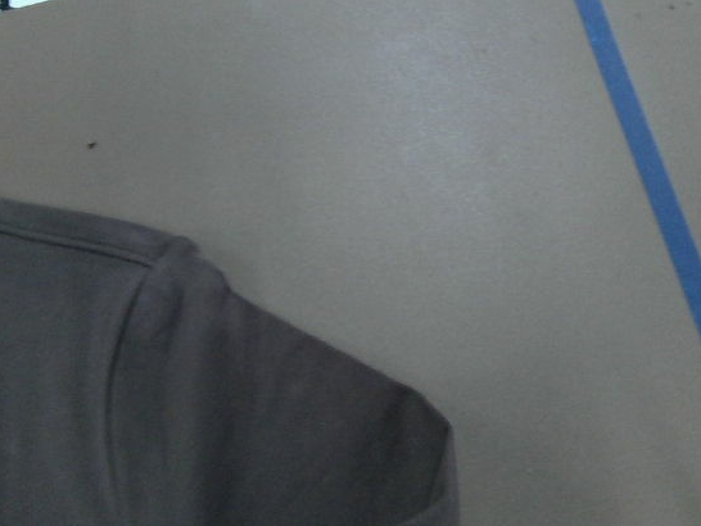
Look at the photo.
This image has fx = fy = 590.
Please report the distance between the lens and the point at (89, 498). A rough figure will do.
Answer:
21 centimeters.
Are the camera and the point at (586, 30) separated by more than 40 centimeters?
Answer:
No.
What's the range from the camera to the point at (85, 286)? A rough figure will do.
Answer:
23 centimeters.
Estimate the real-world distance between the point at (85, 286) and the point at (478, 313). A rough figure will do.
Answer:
15 centimeters.
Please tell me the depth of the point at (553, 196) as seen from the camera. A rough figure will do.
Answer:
23 centimeters.
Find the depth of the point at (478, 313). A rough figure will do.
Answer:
22 centimeters.
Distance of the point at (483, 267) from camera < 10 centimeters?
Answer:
No.
